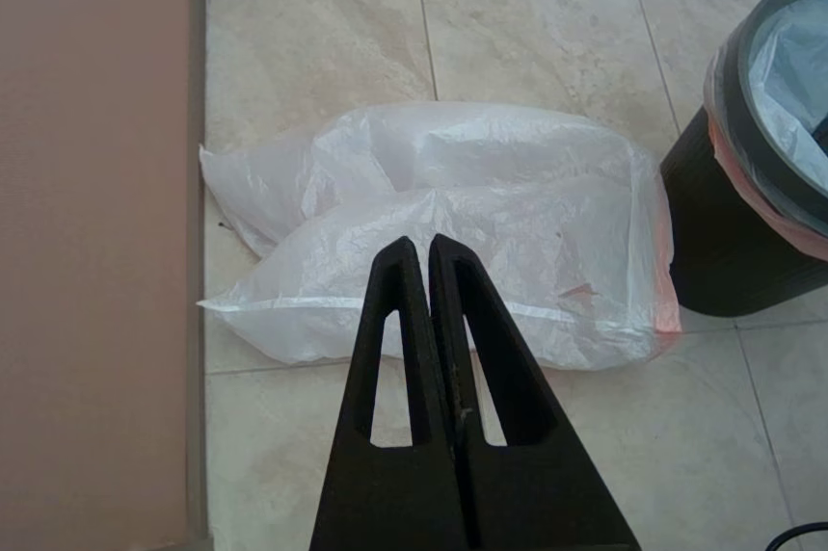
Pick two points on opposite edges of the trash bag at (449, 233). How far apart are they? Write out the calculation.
True span ≈ 45.7 cm
Opposite edges: (235, 229), (670, 239)
Span in pixels = √((670 − 235)² + (239 − 229)²) = 435 px
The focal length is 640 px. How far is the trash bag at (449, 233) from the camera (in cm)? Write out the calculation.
Distance = focal length × true span / span in pixels = 640 × 45.7 / 435 = 67.2 cm
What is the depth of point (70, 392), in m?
0.453
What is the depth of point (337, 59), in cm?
87.4
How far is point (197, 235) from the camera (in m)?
0.724
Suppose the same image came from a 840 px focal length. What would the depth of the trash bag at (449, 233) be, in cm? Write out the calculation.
Distance = focal length × true span / span in pixels = 840 × 45.7 / 435 = 88.2 cm
